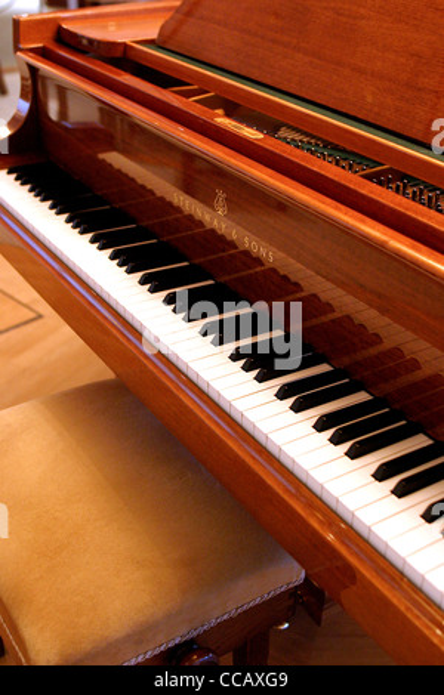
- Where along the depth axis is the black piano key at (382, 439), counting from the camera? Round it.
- 117 cm
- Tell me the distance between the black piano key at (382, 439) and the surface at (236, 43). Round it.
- 67 cm
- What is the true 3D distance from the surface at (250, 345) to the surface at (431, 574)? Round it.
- 39 cm
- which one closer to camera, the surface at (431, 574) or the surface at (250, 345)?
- the surface at (431, 574)
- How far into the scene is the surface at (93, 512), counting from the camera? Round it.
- 132 cm
